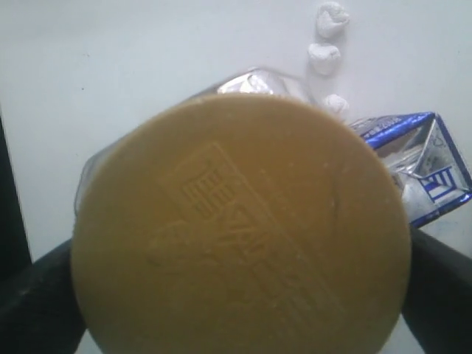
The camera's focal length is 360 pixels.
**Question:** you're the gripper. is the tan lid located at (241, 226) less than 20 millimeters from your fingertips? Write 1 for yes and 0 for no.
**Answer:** 0

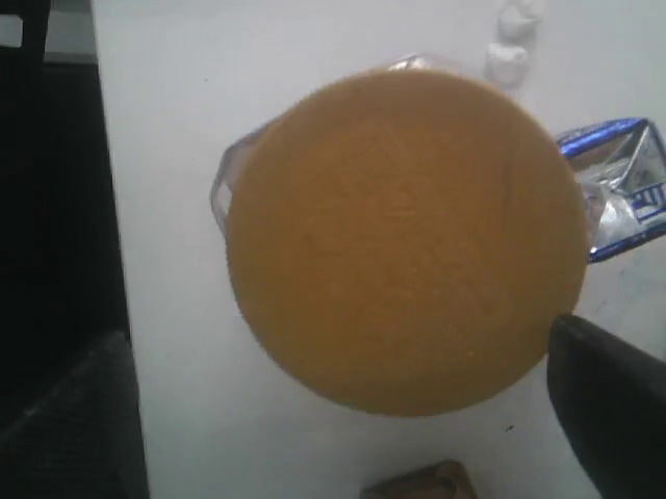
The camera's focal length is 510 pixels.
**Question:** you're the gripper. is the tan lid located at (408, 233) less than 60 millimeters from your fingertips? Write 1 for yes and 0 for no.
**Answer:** 1

